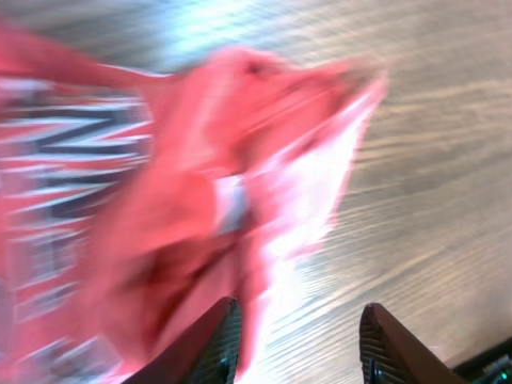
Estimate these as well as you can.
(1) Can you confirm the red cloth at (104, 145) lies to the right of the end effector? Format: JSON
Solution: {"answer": false}
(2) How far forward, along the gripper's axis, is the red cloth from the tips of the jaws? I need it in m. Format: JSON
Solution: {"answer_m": 0.069}
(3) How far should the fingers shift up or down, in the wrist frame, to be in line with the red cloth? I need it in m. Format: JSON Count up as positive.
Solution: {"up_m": 0.026}
